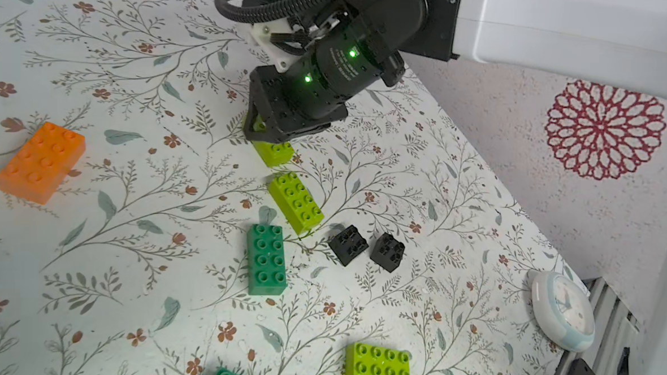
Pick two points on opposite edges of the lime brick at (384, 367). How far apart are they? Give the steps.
True size ≈ 6.6 cm
Edges: (345, 361), (409, 371)
Size in pixels = √((409 - 345)² + (371 - 361)²) = 65 px
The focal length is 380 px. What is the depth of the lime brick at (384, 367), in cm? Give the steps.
Depth = focal length × true size / size in pixels = 380 × 6.6 / 65 = 38.6 cm
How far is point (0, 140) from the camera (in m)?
0.328
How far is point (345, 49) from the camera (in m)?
0.311
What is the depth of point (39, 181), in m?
0.309
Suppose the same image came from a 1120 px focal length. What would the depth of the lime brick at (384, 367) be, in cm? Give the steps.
Depth = focal length × true size / size in pixels = 1120 × 6.6 / 65 = 113.7 cm
